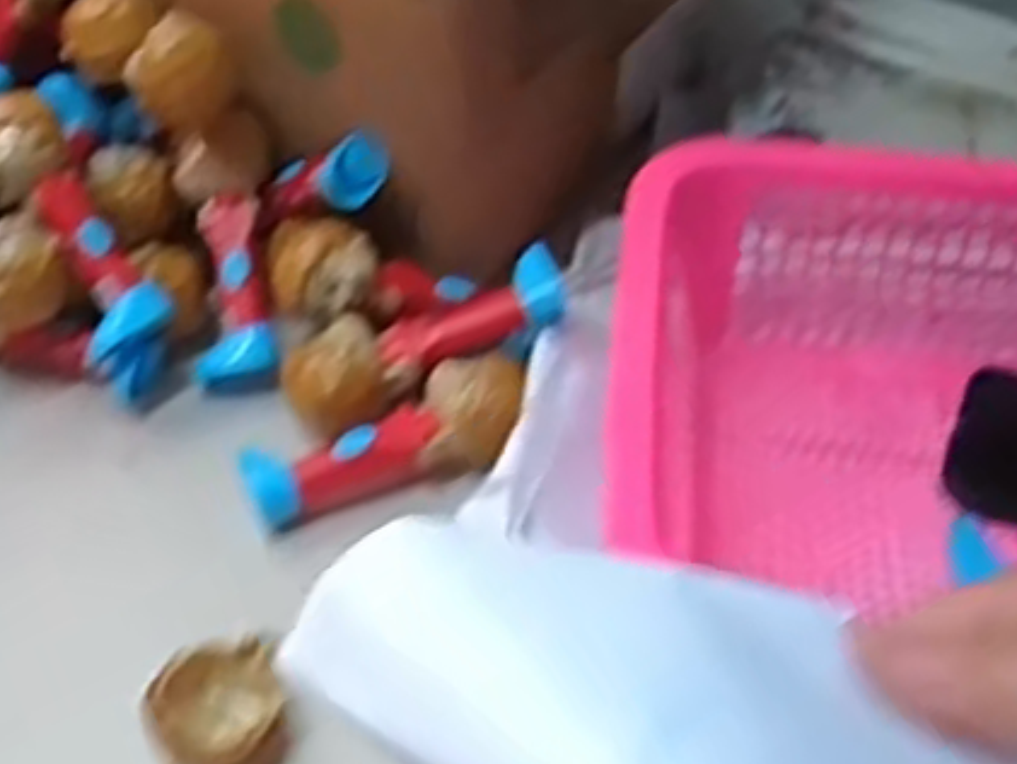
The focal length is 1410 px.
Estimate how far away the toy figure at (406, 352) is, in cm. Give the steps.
Endpoints: (289, 402), (559, 266)
Real span: about 13.1 cm
Apparent span = sqrt((559 - 289)^2 + (402 - 266)^2) = 302 px
Depth = focal length * real span / apparent span = 1410 * 13.1 / 302 = 61.2 cm
